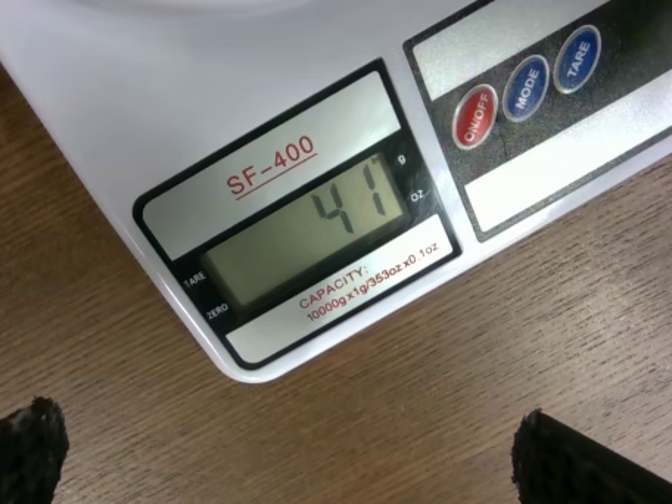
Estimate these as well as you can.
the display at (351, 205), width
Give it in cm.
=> 1.7 cm
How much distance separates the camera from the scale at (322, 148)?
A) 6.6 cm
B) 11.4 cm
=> B
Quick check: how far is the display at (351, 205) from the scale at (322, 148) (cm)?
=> 1.6 cm
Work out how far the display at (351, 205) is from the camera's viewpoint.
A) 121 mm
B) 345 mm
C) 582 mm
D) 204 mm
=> A
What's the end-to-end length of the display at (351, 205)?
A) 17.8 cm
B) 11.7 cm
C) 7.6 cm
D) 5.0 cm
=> D
